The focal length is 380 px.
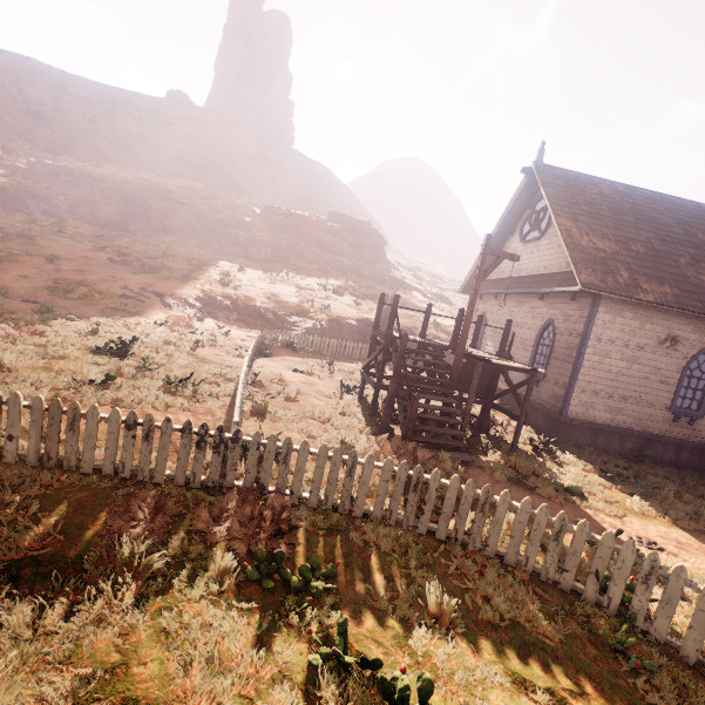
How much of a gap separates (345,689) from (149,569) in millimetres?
2258

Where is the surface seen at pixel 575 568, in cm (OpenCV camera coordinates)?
(293, 284, 497)

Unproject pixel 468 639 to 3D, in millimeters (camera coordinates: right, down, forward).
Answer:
(1215, 3009, 3952)

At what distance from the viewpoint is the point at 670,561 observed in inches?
252

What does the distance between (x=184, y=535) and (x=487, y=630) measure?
145 inches

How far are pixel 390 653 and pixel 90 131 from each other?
68.1 meters

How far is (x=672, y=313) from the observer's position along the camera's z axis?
11.7 m

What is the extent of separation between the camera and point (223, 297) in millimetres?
25431

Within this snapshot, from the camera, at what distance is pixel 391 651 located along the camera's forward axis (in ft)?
11.8

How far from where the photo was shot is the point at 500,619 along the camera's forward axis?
14.2 ft

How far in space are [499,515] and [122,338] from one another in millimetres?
13736

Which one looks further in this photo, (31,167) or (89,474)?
(31,167)

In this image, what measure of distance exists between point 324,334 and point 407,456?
52.1ft

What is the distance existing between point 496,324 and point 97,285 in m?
22.2

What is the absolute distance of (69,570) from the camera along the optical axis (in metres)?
3.96

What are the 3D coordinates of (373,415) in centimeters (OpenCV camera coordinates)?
(59, 179, 1067)

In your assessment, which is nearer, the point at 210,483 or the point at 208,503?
the point at 208,503

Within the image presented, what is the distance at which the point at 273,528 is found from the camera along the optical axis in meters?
4.62

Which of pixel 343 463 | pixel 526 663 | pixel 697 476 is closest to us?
pixel 526 663

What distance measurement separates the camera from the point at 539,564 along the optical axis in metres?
5.28

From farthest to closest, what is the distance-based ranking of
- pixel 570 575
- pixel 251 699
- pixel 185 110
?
pixel 185 110 > pixel 570 575 > pixel 251 699

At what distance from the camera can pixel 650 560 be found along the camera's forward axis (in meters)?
4.49

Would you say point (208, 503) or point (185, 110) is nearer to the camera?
point (208, 503)
